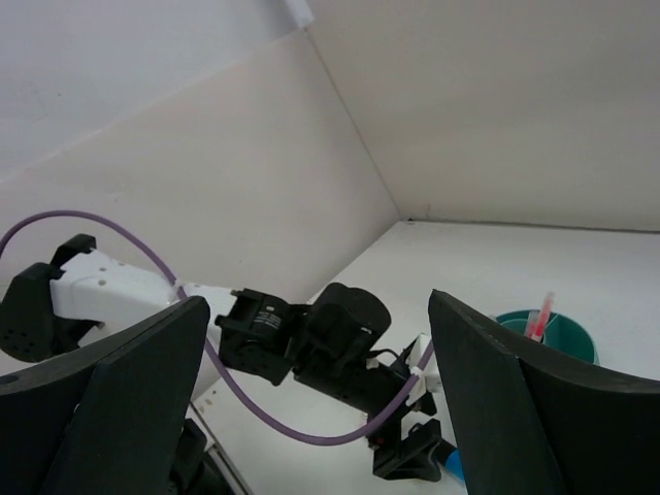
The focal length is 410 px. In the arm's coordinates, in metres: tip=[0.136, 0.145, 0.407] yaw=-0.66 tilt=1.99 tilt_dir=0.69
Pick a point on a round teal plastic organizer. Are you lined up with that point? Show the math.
Round teal plastic organizer: at (564, 335)
Going straight down, the gripper lands: below the image
Gap right in the image ≈ 0.161 m
Gap up in the image ≈ 0.272 m
Image right, in the arm's axes = (cos(yaw), sin(yaw)) = (cos(-0.66), sin(-0.66)) = (0.790, -0.613)
Image up, in the arm's axes = (-sin(yaw), cos(yaw)) = (0.613, 0.790)
Move = gap right × image right + gap up × image up = 0.161 × (0.790, -0.613) + 0.272 × (0.613, 0.790) = (0.294, 0.116) m
Goal = tip + move = (0.136, 0.145) + (0.294, 0.116) = (0.430, 0.261) m
Distance to move = √(0.294² + 0.116²) = 0.316 m
Lined up (within 0.02 m)? 0.316 ≥ 0.02, so no
